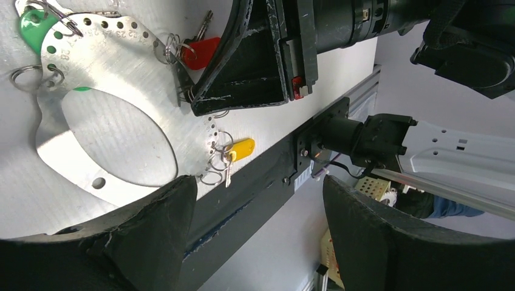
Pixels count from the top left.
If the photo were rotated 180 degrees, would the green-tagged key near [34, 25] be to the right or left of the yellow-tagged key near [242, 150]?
Right
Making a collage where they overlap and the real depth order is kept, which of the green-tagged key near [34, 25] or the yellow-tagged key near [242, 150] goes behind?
The yellow-tagged key
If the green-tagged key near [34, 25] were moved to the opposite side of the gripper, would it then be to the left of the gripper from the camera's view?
No
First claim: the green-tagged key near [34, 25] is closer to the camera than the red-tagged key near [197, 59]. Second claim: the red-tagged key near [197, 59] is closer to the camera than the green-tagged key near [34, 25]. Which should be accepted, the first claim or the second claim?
The first claim
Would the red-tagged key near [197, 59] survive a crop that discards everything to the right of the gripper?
Yes
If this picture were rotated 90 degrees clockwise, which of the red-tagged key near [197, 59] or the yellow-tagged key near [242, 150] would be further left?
The yellow-tagged key
